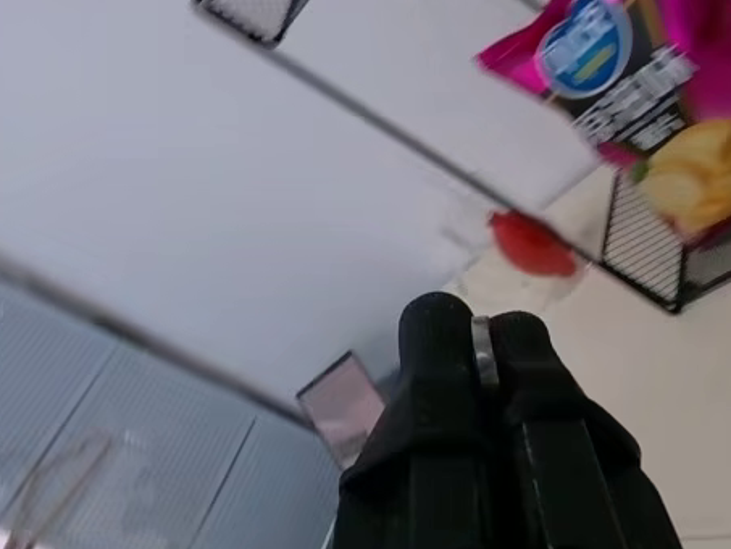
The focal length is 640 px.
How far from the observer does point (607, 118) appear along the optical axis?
0.35 meters

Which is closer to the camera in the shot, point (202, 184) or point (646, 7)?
point (646, 7)

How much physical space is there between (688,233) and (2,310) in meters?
1.50

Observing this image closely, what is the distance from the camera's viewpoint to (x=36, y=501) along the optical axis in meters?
1.38

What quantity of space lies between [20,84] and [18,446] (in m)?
0.83

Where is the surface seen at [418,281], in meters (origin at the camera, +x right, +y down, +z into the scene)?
(0.083, 0.012, 0.974)

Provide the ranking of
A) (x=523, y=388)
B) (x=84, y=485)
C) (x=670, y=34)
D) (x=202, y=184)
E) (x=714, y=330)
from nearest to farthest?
(x=523, y=388), (x=670, y=34), (x=714, y=330), (x=202, y=184), (x=84, y=485)

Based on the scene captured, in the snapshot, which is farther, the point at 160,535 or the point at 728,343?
the point at 160,535

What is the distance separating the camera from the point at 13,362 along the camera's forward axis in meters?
1.45

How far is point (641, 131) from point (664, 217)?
72mm

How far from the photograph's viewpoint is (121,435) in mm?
1479

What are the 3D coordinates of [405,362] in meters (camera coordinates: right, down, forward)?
(0.006, 0.012, 0.087)

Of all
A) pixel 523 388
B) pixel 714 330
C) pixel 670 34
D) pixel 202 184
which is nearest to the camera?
pixel 523 388

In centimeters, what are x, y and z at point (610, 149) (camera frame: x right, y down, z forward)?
(14.3, -7.3, 36.1)

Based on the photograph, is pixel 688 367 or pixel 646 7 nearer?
pixel 646 7

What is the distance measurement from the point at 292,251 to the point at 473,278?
328mm

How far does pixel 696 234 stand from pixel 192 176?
2.468 ft

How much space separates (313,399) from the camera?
128.8 cm

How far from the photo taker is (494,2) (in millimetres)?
572

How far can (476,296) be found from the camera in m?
0.79

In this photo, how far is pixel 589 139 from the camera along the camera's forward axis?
36.5 cm

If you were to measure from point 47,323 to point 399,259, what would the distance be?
3.170ft

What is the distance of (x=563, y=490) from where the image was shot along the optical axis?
0.199ft
